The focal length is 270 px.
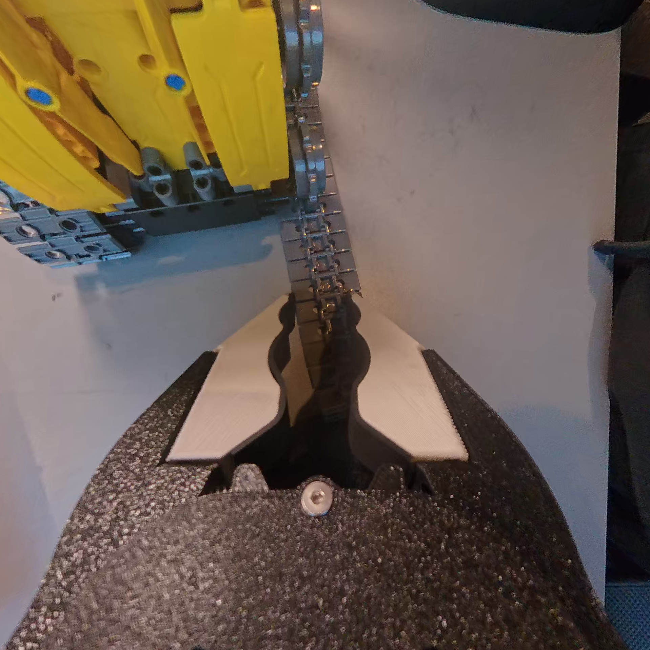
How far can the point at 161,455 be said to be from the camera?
2.49 inches

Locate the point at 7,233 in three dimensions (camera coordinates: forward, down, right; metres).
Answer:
(0.111, -0.037, -0.128)

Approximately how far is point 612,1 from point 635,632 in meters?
0.452

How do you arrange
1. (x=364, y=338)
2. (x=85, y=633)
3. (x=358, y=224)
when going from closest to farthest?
1. (x=85, y=633)
2. (x=364, y=338)
3. (x=358, y=224)

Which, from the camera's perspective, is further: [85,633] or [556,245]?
[556,245]

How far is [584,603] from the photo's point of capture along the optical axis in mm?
43

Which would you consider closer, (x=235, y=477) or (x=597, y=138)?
(x=235, y=477)

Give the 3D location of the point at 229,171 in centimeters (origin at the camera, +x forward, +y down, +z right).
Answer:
(10.1, -5.7, -3.5)

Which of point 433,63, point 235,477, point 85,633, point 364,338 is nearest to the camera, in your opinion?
point 85,633

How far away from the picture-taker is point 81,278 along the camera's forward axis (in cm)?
14.8

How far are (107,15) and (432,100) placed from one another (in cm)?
18.8

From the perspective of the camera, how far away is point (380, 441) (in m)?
0.068

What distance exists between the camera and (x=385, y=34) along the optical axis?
18.7 cm

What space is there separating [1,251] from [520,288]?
0.963ft

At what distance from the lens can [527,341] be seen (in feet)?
0.538

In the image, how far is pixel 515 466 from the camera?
0.061 metres

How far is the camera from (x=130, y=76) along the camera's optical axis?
0.248 feet

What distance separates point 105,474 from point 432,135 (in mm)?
230

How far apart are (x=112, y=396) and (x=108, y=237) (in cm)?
7.9

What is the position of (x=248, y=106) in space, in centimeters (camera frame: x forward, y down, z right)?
(8.0, -6.4, -2.2)

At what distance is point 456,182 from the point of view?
175 millimetres

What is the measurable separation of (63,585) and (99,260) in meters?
0.143

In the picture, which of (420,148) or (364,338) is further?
(420,148)
